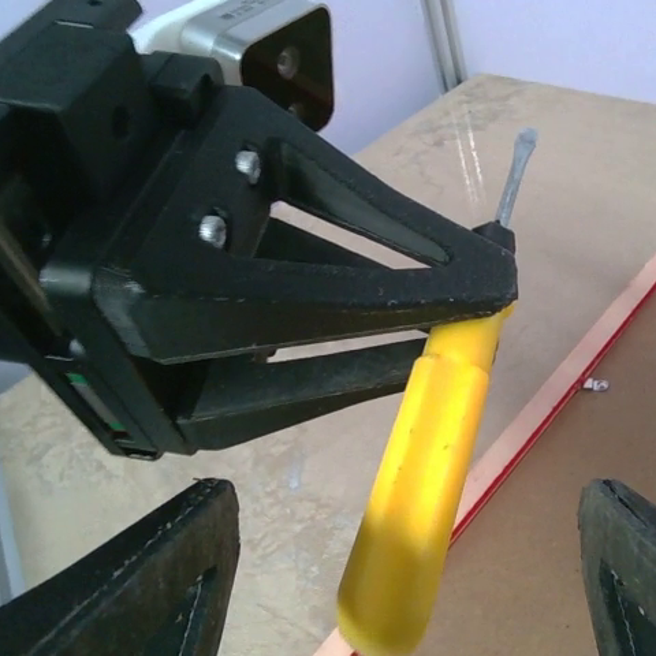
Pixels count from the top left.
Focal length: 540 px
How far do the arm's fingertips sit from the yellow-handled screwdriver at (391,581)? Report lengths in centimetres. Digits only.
1.2
